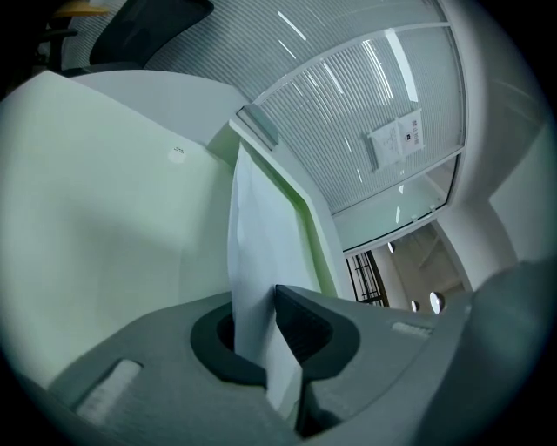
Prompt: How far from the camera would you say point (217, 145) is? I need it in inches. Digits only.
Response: 6.3

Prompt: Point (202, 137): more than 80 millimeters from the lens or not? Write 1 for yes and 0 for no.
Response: 1

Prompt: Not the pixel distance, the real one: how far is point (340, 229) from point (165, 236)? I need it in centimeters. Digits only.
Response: 166.6

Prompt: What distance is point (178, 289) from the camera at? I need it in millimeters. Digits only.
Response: 81

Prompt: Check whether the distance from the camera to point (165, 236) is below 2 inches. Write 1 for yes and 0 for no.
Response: 0

